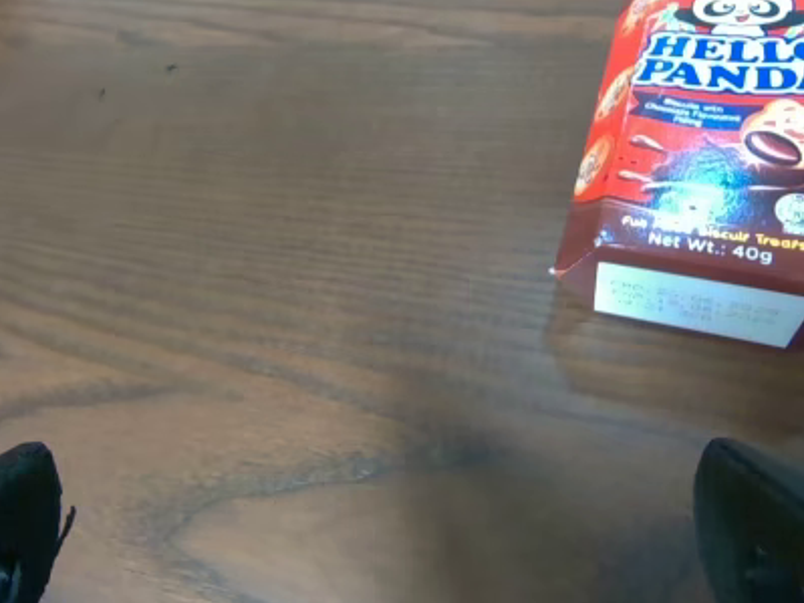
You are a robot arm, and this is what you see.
### How far is the red Hello Panda box located at 706,245 in front of your fingers, counting only the gripper's forward direction? Give it in millimeters. Use a full sentence.
Ignoring sideways offset, the red Hello Panda box located at 706,245 is ahead of the fingertips along the tool axis by 86 millimetres.

### In the wrist cam view, is the red Hello Panda box located at 706,245 up or down from where the gripper points, and by how much? Give it in millimeters. Use a full sentence.
Relative to where the jaws point in the wrist view, the red Hello Panda box located at 706,245 is 2 millimetres up.

### how far is the red Hello Panda box located at 706,245 off the gripper centerline, left or right? Give it in millimeters. Use a full sentence.
Laterally, the red Hello Panda box located at 706,245 lies away from the gripper tips by 89 millimetres to the right.

